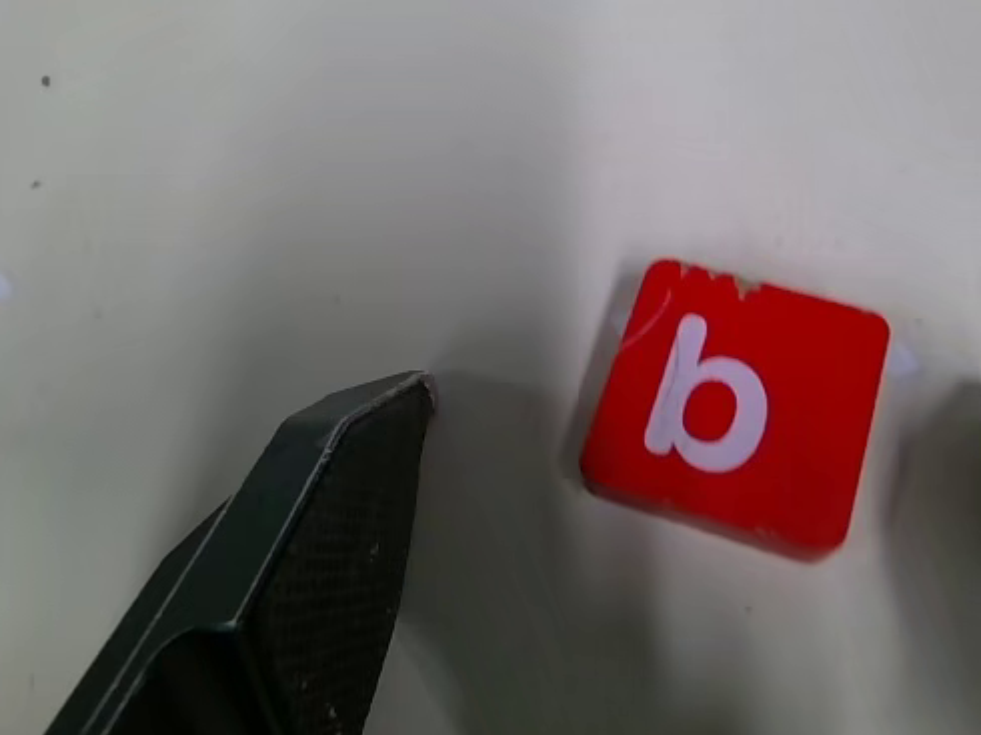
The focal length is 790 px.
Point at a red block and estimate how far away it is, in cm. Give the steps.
Pixel: (731, 421)
Edge pixels: (611, 372), (866, 442)
Apparent size = √((866 - 611)² + (442 - 372)²) = 264 px
Physical size ≈ 3.2 cm
Depth = focal length × physical size / apparent size = 790 × 3.2 / 264 = 9.6 cm
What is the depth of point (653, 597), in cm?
9.7
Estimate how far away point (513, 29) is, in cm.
13.3
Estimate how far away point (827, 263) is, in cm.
11.3
